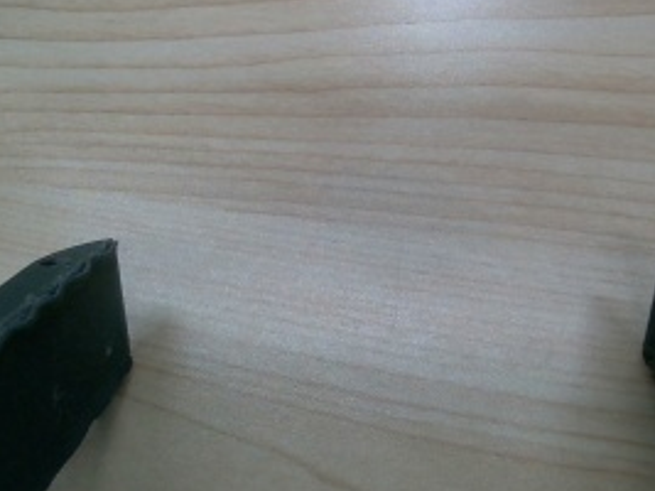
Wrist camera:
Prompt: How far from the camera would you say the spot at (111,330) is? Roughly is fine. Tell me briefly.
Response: It's about 8 cm away.

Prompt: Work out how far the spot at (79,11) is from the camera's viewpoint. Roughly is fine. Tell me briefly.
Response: The spot at (79,11) sits about 13 cm away.

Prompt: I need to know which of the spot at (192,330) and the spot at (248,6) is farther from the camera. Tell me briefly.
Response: The spot at (248,6) sits farther back.

